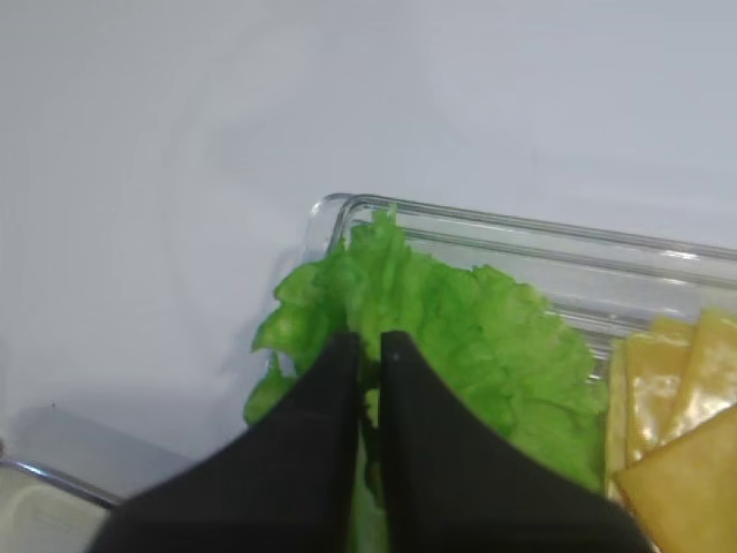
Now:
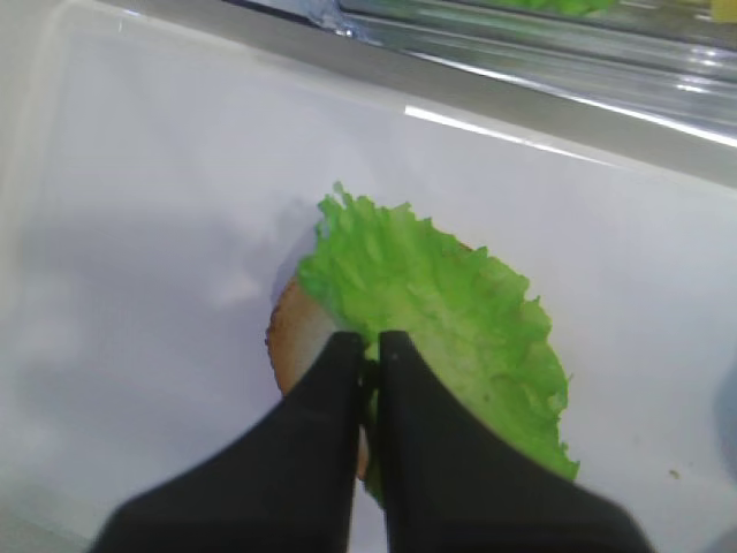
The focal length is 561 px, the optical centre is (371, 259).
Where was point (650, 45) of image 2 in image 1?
out of view
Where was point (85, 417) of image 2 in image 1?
out of view
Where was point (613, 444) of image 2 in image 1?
out of view
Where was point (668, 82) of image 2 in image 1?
out of view
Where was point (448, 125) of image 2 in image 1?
out of view
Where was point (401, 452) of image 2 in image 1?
on the gripper
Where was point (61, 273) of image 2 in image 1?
out of view
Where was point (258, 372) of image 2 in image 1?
out of view
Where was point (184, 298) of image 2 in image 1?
out of view
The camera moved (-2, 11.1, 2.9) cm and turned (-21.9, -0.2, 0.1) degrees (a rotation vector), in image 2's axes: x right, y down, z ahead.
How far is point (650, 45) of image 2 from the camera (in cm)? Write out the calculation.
Same point in image 1: out of view, so can't triangulate
Depth ≈ 17.2 cm
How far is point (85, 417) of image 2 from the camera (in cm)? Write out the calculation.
Same point in image 1: out of view, so can't triangulate
Depth ≈ 25.2 cm
